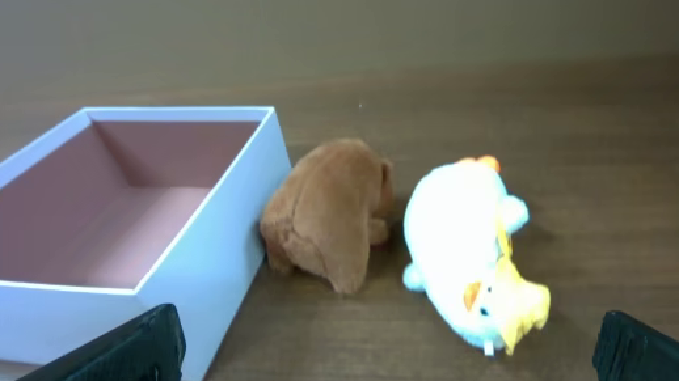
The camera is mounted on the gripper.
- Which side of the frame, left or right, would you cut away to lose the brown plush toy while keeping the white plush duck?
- left
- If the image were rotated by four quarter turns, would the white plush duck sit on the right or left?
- right
